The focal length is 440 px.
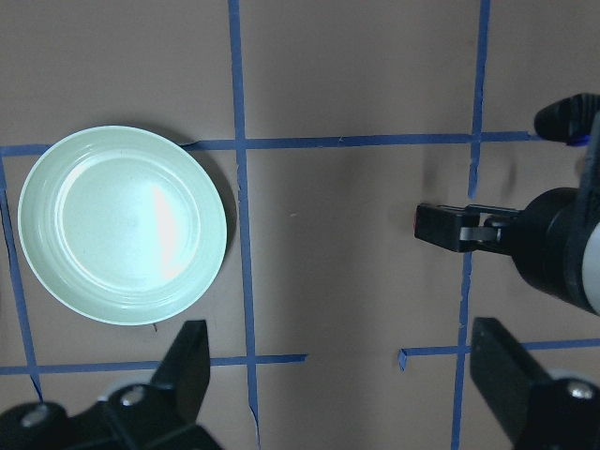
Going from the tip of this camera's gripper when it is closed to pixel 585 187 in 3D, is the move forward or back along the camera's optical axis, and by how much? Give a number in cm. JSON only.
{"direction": "forward", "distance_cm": 9.6}

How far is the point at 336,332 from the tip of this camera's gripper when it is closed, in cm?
33.9

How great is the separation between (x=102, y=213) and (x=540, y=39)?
1.524ft

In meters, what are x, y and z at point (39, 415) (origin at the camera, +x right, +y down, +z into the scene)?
(-0.057, 0.041, 0.092)

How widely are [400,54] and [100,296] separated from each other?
15.19 inches

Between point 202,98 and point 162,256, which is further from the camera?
point 162,256

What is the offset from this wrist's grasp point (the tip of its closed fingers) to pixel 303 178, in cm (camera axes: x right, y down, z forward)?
(-1.6, -8.4, 28.7)

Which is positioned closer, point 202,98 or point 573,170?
point 202,98

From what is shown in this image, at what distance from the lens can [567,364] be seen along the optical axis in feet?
1.688

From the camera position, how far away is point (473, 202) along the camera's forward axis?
1.512 feet

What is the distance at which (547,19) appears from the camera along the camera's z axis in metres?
0.423

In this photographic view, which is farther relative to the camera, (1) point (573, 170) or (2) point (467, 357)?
(2) point (467, 357)

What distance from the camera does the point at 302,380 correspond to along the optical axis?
0.499 metres

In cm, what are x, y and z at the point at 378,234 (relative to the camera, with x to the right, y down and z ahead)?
(7.5, 1.2, 46.4)

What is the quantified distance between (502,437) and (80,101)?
60.1 centimetres

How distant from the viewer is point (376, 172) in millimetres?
448

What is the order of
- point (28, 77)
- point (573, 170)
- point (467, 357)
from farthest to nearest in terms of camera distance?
point (467, 357), point (573, 170), point (28, 77)

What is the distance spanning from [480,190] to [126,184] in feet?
1.184

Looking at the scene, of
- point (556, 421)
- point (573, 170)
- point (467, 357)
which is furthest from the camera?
point (467, 357)

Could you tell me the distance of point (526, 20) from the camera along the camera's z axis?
422 millimetres

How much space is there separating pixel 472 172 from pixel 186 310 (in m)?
0.335

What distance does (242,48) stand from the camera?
414 millimetres

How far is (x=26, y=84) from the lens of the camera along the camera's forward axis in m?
0.411

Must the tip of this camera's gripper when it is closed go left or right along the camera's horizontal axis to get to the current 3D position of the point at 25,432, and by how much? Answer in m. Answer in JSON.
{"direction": "left", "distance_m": 0.068}

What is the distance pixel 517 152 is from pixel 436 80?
11.5 centimetres

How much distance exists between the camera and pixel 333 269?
47.0 cm

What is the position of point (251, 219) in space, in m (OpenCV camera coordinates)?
(-0.057, -0.004, 0.452)
